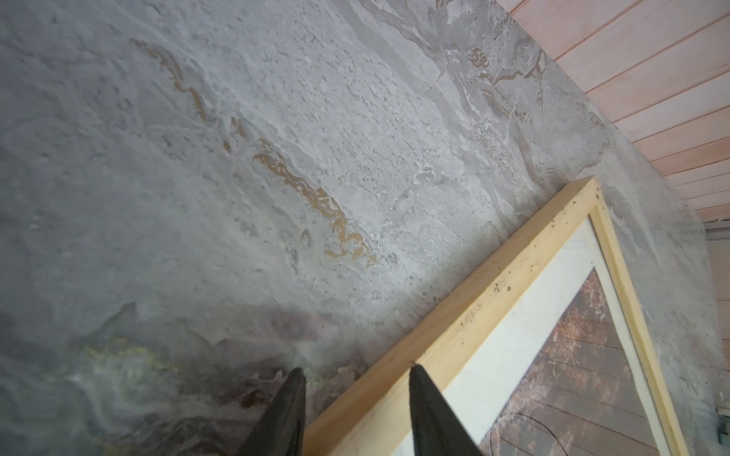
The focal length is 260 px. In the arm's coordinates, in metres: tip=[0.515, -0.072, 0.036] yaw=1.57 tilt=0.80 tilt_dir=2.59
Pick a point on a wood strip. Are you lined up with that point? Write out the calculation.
Wood strip: pixel (650, 75)
Where the gripper would land if it went straight down: (330, 367)
Offset right in the picture: about 0.339 m
Offset up in the picture: about 0.240 m
Picture right, in the arm's axes = (cos(yaw), sin(yaw)) = (cos(1.57), sin(1.57)) = (0.001, 1.000)
Picture up, in the arm's axes = (-sin(yaw), cos(yaw)) = (-1.000, 0.001)
Move = offset right * picture right + offset up * picture up = 0.339 * (0.001, 1.000) + 0.240 * (-1.000, 0.001) = (-0.240, 0.339) m
Goal = tip + move = (0.515, -0.072) + (-0.240, 0.339) = (0.275, 0.267) m
Length of the move = sqrt((-0.240)^2 + 0.339^2) = 0.415 m
Lined up (within 0.02 m)? 0.415 >= 0.02, so no
